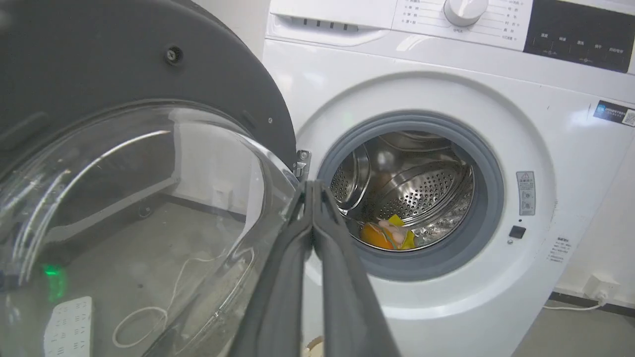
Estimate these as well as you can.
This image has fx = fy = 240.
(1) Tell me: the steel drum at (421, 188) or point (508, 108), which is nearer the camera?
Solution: Checking the steel drum at (421, 188) against point (508, 108), the one with less depth is point (508, 108).
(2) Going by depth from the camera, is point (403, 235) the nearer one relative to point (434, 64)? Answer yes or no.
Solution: No.
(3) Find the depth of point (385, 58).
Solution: The distance from the camera to point (385, 58) is 384 mm.
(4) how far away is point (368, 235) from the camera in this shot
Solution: In this image, the depth of point (368, 235) is roughly 718 mm.
